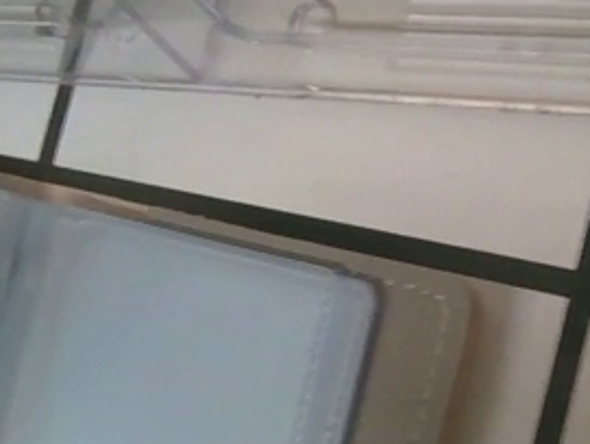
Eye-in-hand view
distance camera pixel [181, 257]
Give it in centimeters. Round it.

13

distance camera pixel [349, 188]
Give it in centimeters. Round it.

13

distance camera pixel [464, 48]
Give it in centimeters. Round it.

13

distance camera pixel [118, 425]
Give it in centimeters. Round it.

13

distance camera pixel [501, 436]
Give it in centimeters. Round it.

11

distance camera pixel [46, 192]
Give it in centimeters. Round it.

16

